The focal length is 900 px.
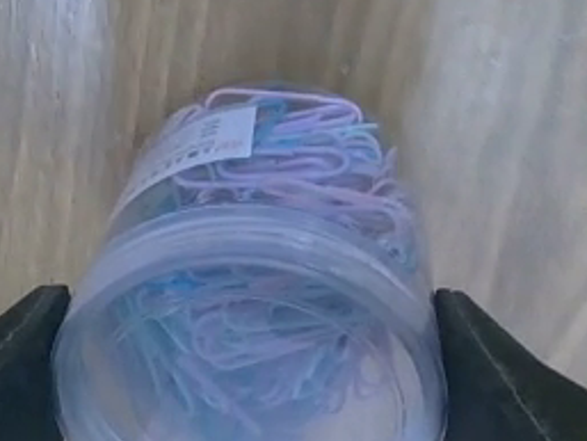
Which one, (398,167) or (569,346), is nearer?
(398,167)

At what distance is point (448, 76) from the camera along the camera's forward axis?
0.555ft

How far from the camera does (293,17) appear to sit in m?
0.163

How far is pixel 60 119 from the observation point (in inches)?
6.91

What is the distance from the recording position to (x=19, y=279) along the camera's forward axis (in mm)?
198

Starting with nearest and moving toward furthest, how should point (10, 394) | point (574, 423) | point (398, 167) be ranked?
point (574, 423)
point (10, 394)
point (398, 167)

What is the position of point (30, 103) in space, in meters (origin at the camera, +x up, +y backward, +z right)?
(0.023, -0.174, -0.051)

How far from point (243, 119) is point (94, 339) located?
0.158 ft

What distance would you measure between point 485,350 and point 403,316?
16 millimetres

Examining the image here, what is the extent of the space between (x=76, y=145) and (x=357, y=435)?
0.276 ft

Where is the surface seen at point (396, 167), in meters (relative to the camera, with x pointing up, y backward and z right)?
(0.011, -0.181, 0.021)

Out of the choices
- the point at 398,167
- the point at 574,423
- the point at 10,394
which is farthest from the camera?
the point at 398,167

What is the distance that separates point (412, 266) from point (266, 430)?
1.31 inches

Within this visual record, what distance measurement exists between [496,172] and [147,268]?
0.278 ft

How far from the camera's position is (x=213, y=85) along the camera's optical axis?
171 millimetres

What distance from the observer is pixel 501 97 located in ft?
0.562

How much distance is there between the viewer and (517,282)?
197 mm

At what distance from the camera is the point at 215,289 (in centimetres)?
12.9

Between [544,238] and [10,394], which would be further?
[544,238]

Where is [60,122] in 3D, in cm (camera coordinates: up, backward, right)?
(1.9, -17.6, -4.6)

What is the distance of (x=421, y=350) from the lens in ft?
0.417

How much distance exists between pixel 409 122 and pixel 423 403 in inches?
2.53

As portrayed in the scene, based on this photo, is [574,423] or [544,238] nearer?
[574,423]
